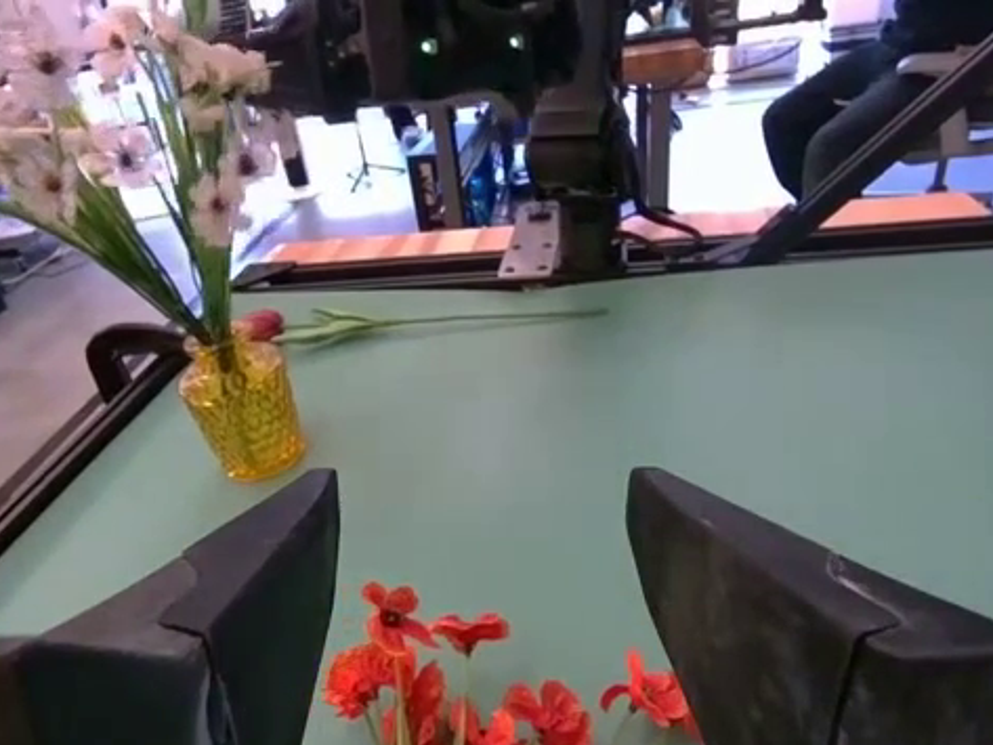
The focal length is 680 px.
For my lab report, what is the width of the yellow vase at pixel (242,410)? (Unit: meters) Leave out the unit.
0.067
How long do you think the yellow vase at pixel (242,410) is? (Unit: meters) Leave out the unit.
0.096
